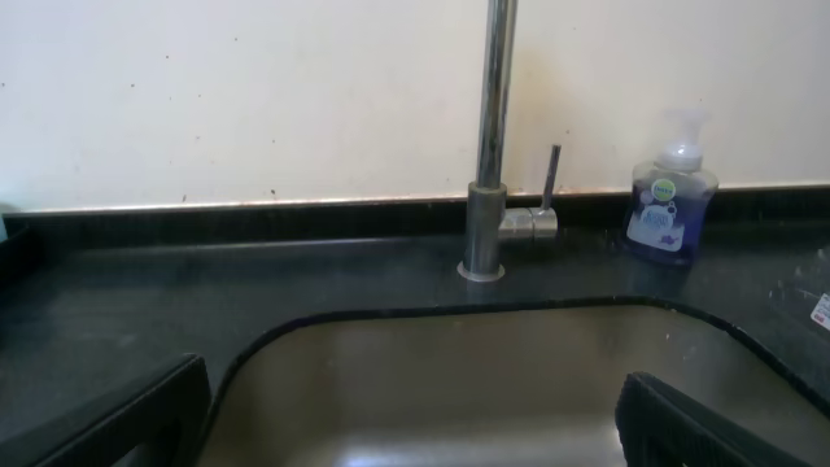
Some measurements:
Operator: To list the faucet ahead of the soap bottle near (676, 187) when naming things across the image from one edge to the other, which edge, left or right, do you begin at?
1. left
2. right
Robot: 1
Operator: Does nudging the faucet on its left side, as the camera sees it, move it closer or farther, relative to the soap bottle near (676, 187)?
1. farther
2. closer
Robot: 2
